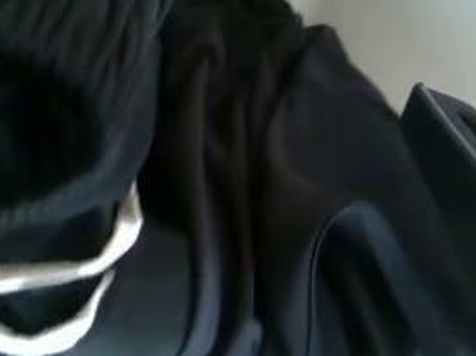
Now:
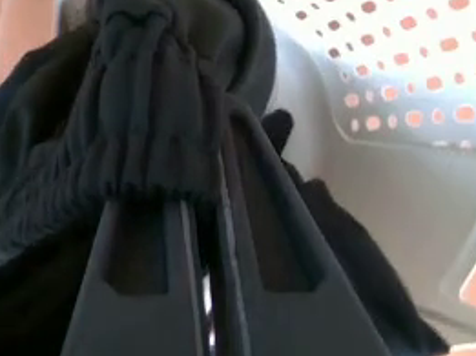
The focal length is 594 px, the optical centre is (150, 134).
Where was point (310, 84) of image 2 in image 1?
out of view
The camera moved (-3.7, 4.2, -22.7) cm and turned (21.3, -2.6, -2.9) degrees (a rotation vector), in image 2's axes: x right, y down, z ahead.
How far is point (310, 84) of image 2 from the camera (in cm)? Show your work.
Match in image 1: out of view, so can't triangulate
Depth ≈ 76.2 cm
